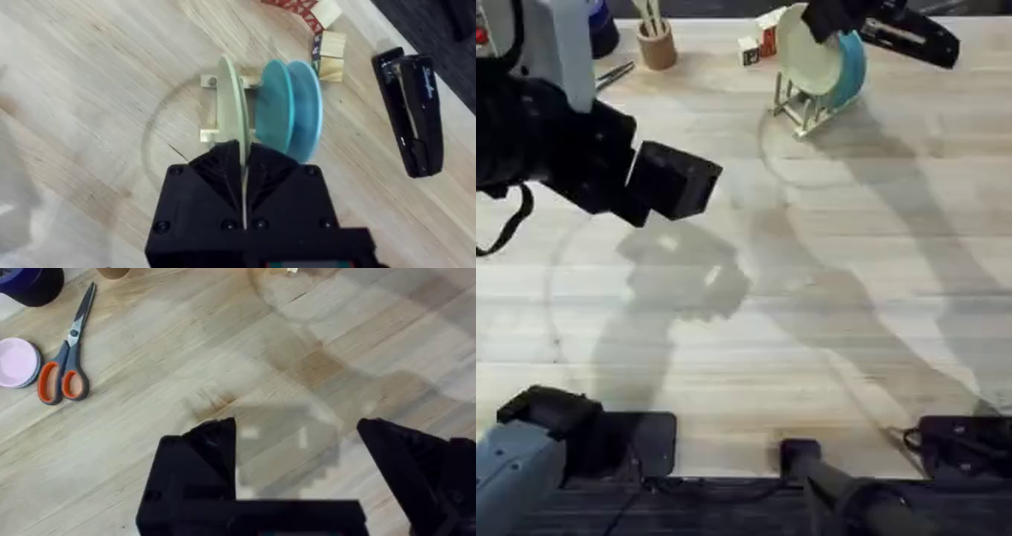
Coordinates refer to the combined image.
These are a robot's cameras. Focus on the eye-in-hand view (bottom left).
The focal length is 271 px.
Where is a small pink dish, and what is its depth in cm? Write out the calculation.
Location: (15, 362)
Edge pixels: (21, 338), (21, 387)
Size in pixels = 387 - 338 = 49 px
Real size ~ 7.8 cm
Distance = focal length * real size / size in pixels = 271 * 7.8 / 49 = 43.1 cm
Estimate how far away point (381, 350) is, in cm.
43.0
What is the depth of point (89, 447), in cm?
42.6
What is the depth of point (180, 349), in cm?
43.9
